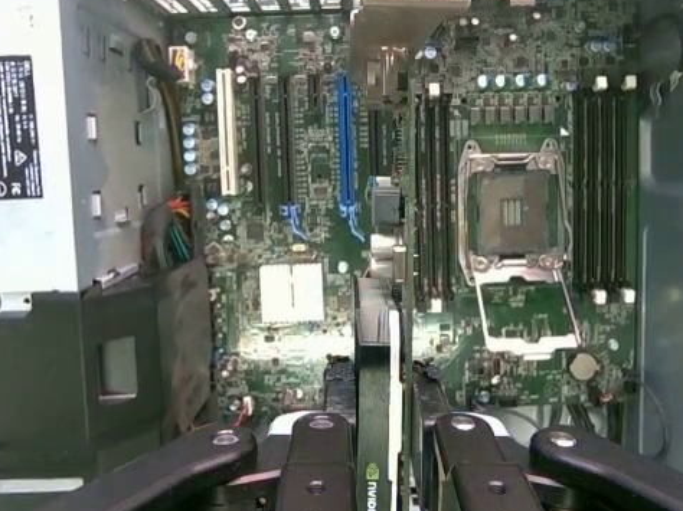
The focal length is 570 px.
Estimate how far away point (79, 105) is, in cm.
26.9
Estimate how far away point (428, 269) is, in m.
0.40
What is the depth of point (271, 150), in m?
0.40
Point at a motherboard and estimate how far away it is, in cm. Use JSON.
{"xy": [507, 154], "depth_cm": 39.6}
